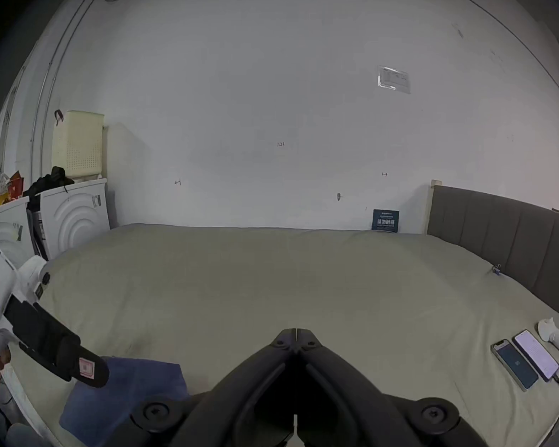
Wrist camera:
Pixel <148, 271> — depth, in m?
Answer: About 0.55m
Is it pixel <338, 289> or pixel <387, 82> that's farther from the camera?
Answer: Pixel <387, 82>
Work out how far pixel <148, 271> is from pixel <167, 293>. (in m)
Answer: About 0.18m
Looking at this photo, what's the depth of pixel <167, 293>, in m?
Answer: About 0.44m
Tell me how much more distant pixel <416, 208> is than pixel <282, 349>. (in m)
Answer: About 1.00m
